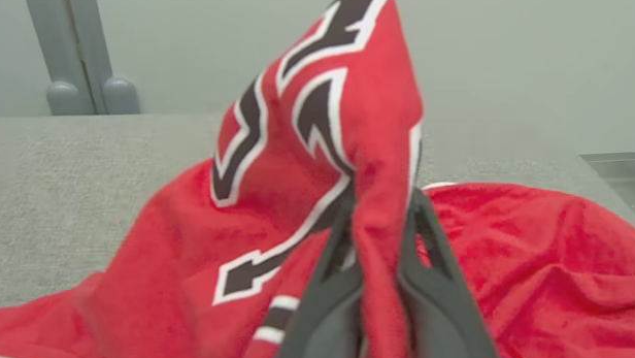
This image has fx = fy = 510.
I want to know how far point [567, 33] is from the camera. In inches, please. 28.1
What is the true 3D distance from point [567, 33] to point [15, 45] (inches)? 29.2
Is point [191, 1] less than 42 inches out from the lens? Yes.
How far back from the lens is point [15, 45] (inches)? 25.5
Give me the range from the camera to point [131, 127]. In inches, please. 14.8
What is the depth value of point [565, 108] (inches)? 31.6
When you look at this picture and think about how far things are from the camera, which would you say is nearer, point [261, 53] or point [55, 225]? point [55, 225]
